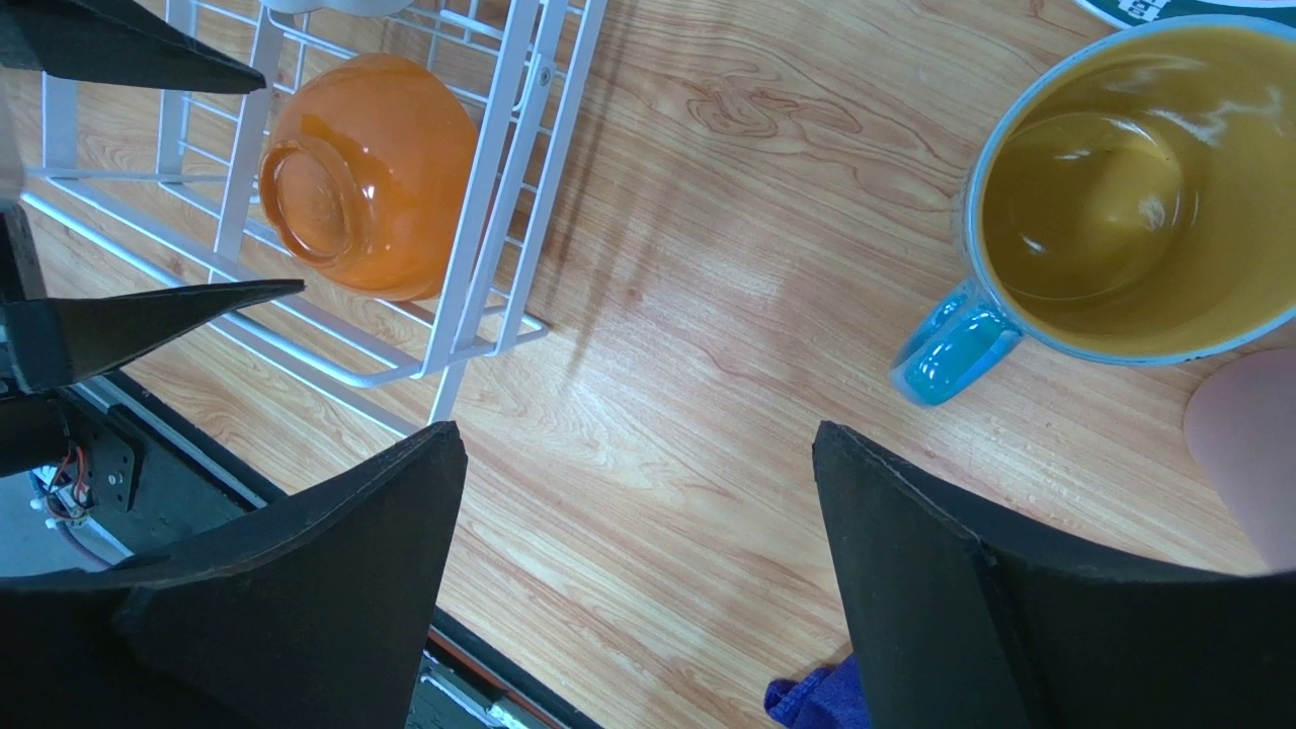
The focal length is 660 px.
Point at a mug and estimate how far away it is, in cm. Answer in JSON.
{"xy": [1127, 204], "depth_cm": 25.2}
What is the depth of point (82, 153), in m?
0.503
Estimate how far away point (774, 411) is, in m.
0.330
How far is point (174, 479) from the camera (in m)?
0.529
